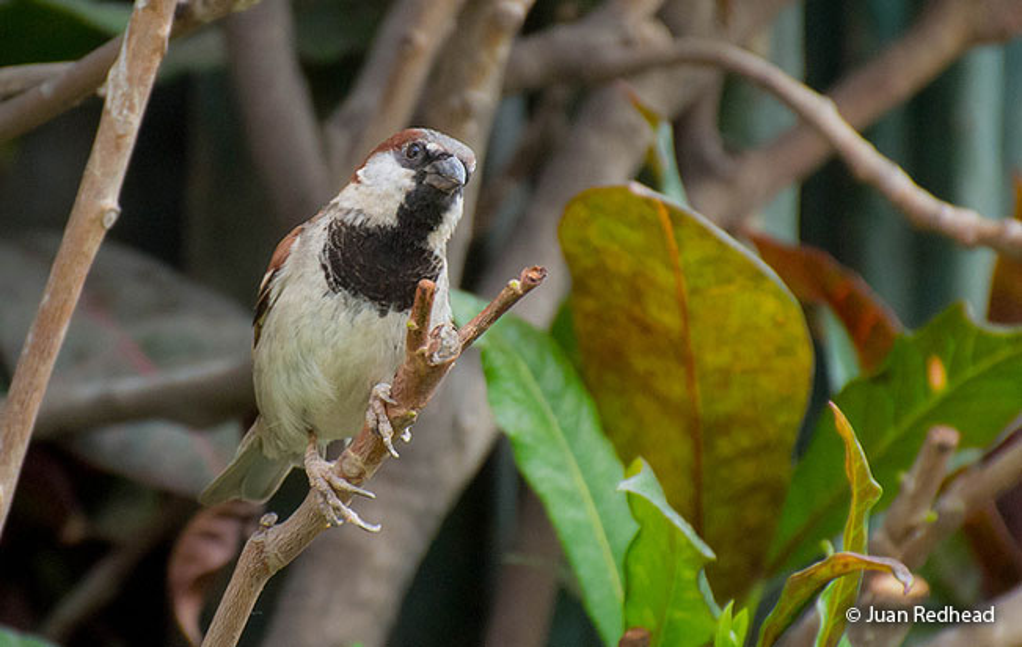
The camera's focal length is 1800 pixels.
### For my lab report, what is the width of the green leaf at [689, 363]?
7.3 cm

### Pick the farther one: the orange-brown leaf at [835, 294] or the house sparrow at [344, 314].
the orange-brown leaf

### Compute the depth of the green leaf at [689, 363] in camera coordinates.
59.8 cm

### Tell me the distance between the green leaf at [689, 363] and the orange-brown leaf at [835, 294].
13.3 cm

